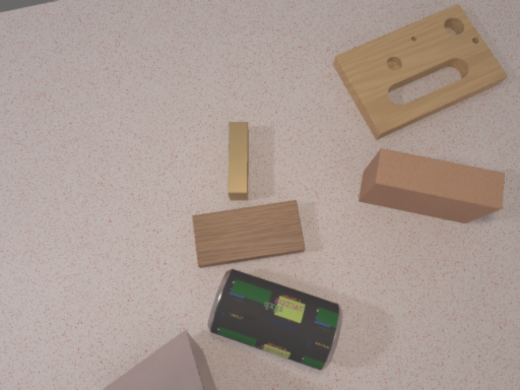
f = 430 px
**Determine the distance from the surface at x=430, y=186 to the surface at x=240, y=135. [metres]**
0.207

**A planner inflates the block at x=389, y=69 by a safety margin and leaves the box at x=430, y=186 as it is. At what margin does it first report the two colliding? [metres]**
0.042

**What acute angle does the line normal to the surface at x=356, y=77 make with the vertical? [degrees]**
0

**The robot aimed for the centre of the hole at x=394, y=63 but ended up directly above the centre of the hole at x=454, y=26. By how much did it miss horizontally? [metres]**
0.093

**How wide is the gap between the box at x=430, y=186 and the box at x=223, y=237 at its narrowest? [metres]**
0.073

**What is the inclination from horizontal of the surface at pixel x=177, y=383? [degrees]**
56

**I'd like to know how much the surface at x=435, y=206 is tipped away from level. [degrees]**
90

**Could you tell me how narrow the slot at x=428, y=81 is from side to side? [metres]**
0.028

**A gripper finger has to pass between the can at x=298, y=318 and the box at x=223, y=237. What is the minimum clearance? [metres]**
0.010

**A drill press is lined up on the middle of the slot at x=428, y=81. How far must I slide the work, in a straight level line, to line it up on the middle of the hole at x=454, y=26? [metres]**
0.084

